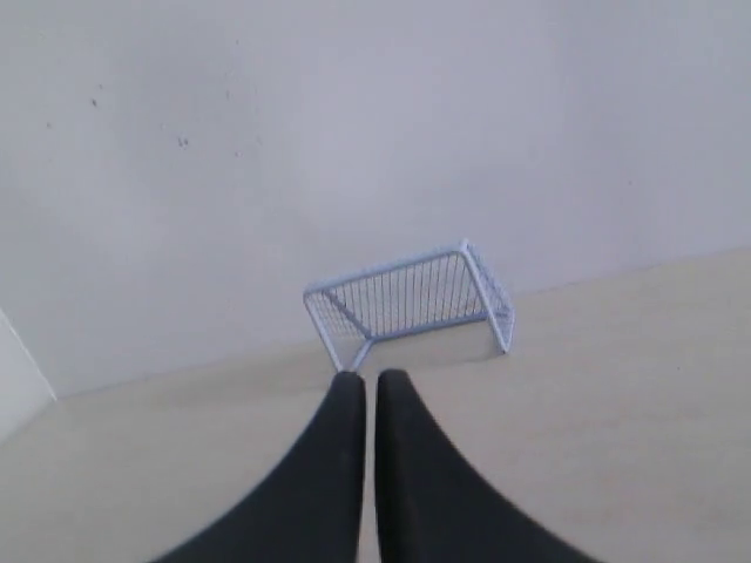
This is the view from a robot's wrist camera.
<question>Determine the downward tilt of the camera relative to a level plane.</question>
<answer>about 18°</answer>
